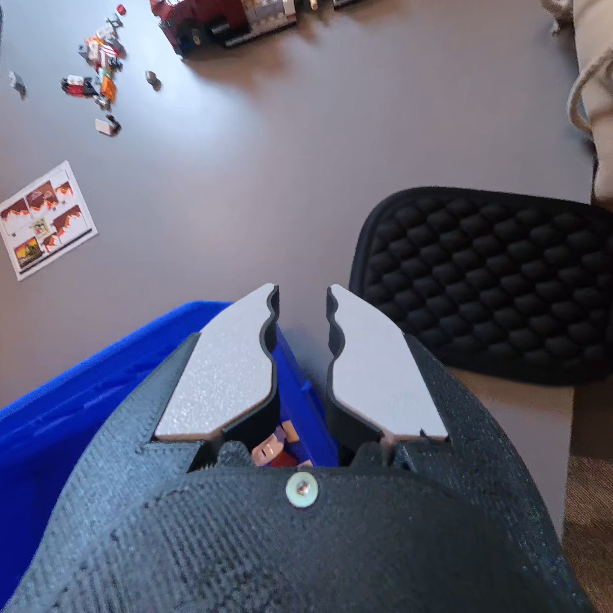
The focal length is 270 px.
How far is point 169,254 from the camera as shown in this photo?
0.240 meters

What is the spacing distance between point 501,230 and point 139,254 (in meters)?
0.292

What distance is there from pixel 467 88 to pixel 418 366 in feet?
0.798

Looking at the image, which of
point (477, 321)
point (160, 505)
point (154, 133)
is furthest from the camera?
point (154, 133)

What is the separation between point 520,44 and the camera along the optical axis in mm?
203

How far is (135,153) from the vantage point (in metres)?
0.249

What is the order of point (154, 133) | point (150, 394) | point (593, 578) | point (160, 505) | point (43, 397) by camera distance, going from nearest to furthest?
point (160, 505) < point (150, 394) < point (43, 397) < point (154, 133) < point (593, 578)

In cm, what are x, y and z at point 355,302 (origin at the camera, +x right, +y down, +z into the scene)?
(2.0, -0.2, 11.2)

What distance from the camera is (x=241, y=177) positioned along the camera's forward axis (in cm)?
23.3

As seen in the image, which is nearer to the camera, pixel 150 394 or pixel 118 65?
pixel 150 394

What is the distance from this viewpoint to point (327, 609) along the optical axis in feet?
0.123

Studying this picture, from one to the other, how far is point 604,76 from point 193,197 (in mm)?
298

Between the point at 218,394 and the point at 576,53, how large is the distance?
317 mm

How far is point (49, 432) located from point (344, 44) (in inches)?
15.33

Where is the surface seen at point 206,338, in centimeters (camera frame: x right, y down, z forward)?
(-3.4, 1.1, 9.1)

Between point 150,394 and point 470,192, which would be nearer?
point 150,394

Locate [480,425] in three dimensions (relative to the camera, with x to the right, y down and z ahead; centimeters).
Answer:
(4.2, 2.9, 6.6)

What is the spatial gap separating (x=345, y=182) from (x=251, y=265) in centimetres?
10.4

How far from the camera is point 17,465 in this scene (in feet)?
0.781

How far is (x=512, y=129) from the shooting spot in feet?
0.663

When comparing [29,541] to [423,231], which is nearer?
[423,231]

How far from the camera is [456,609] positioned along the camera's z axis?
0.038 meters

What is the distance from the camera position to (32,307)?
259mm
